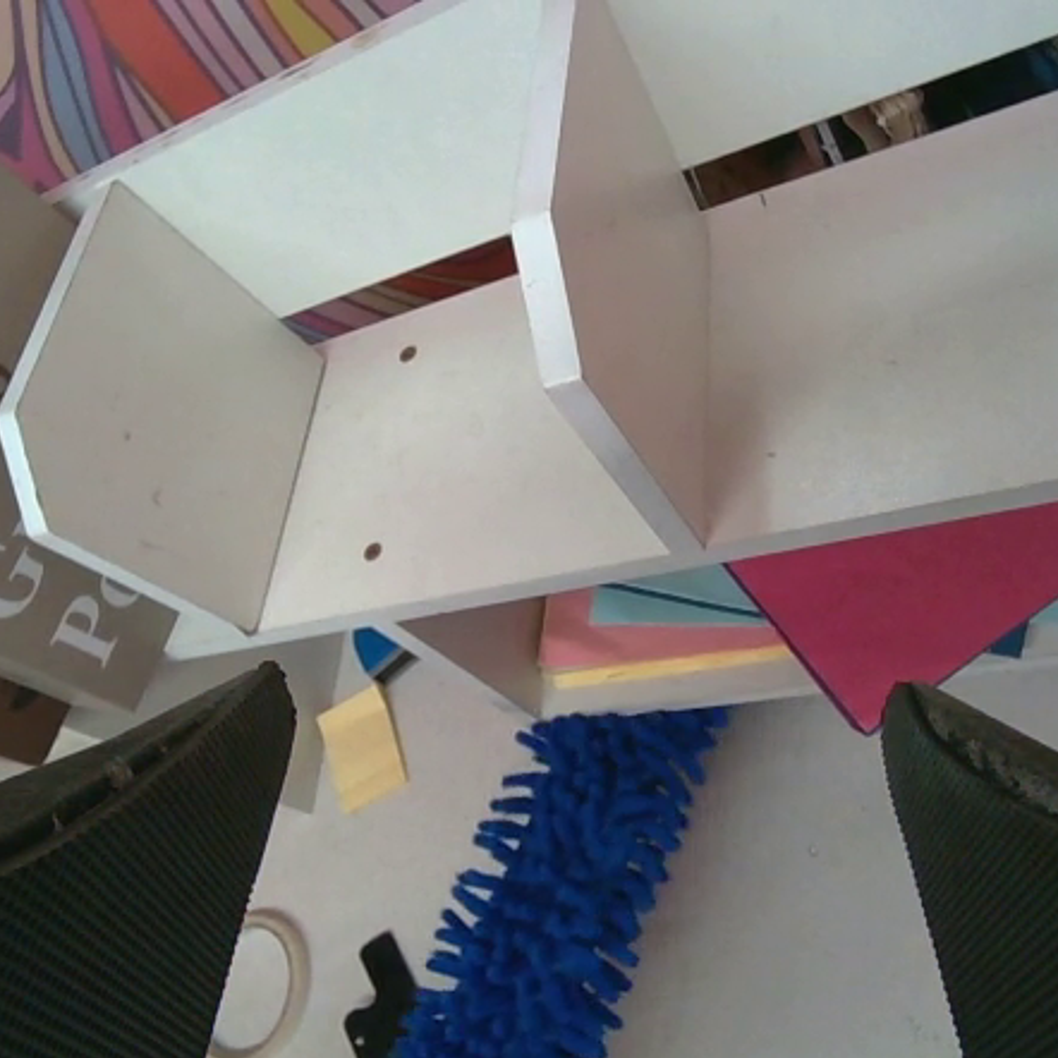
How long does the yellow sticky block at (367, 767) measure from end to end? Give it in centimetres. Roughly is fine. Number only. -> 8
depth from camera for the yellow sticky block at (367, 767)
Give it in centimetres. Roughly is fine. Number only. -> 63
